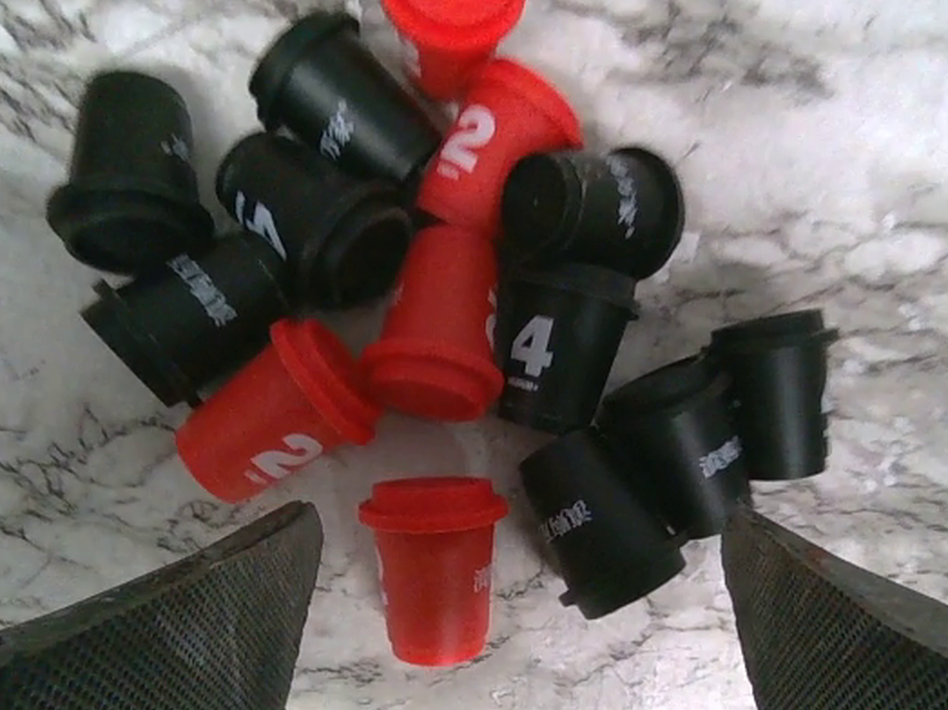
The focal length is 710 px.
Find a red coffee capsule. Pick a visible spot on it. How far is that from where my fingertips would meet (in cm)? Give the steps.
Where the fingertips would meet: pixel (495, 519), depth ≈ 15.0 cm
Red coffee capsule: pixel (294, 404), depth ≈ 16.3 cm
Ahead = object depth − fingertip depth = 16.3 − 15.0 = 1.3 cm
Right of the fingertips ≈ -4.7 cm
Down from the fingertips ≈ -2.5 cm
Straight-line distance = √(ahead² + right² + down²) = √(1.3² + (-4.7)² + (-2.5)²) = 5.5 cm
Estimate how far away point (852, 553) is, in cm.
21.2
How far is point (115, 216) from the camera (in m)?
0.159
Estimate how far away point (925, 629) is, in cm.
8.2
